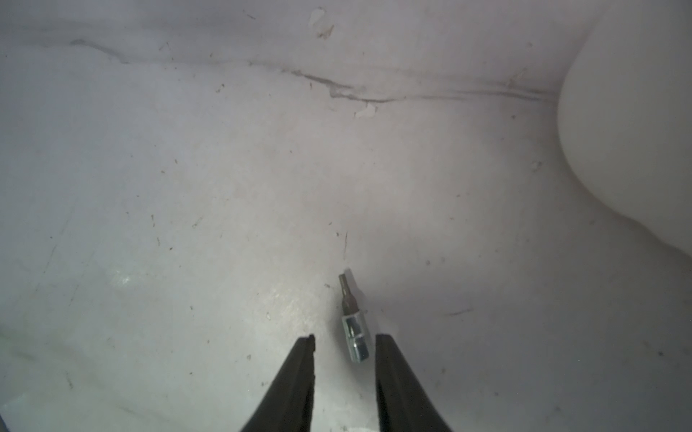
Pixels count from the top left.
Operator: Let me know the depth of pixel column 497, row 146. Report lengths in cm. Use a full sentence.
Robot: The scene depth at pixel column 497, row 146 is 10.6 centimeters.
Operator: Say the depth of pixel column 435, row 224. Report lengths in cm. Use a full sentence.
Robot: The range from the camera to pixel column 435, row 224 is 10.9 centimeters.
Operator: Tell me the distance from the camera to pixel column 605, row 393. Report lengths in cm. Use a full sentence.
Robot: The image puts pixel column 605, row 393 at a depth of 9.4 centimeters.
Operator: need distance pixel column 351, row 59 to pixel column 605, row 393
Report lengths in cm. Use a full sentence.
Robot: The real-world distance between pixel column 351, row 59 and pixel column 605, row 393 is approximately 17.0 centimeters.
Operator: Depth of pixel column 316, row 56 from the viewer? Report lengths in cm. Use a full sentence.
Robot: Judging by eye, pixel column 316, row 56 is 12.4 centimeters from the camera.
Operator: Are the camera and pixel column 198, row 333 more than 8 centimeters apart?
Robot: Yep
